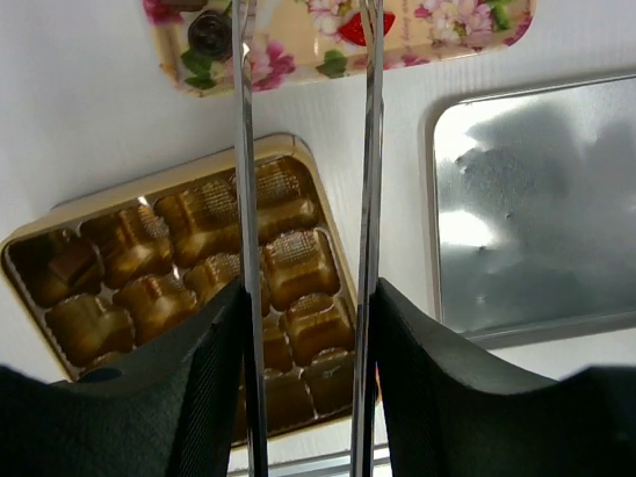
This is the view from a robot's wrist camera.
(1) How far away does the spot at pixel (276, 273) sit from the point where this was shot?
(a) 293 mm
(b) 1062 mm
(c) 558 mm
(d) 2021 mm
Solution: (a) 293 mm
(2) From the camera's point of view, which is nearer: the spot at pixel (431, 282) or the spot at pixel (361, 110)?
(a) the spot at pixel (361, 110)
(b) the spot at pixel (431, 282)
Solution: (a) the spot at pixel (361, 110)
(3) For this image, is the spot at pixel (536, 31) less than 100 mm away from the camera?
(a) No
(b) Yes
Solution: (a) No
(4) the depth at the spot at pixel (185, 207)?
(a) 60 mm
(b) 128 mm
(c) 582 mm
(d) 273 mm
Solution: (d) 273 mm
